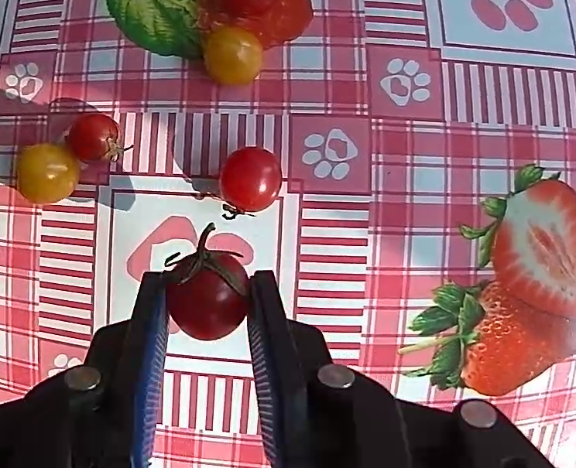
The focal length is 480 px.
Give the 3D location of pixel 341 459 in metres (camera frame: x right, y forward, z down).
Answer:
(0.010, 0.069, 0.035)

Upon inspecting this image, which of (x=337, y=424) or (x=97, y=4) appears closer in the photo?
(x=337, y=424)

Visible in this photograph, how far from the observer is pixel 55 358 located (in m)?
0.177

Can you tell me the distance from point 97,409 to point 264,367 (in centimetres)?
3.2

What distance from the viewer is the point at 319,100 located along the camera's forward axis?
0.172 m

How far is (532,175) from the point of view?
172 millimetres

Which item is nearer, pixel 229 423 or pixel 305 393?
pixel 305 393

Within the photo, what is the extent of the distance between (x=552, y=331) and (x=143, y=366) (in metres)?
0.165

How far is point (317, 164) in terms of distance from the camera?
17.3 cm

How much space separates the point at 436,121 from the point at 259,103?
0.068 metres

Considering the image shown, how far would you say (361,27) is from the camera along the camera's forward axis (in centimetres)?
17.1

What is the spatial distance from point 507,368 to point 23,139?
0.221 meters

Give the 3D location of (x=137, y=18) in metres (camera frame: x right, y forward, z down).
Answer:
(-0.060, 0.172, -0.087)

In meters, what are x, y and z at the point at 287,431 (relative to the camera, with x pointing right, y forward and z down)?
(0.001, 0.074, 0.033)

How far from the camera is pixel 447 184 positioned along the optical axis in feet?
0.567

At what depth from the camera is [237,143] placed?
0.174 m

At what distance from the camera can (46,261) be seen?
17.6cm

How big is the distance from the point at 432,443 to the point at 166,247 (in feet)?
0.419

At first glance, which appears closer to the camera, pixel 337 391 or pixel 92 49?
pixel 337 391

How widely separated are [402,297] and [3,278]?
0.162 metres

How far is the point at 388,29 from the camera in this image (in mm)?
171
